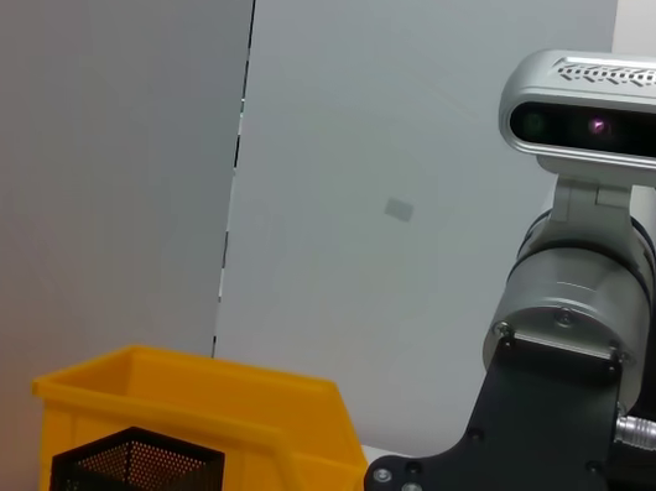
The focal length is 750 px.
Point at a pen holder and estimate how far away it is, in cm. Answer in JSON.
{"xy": [136, 465], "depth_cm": 47.5}
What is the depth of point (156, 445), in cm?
47.0
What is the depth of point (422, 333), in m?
0.826
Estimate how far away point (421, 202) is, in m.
0.823
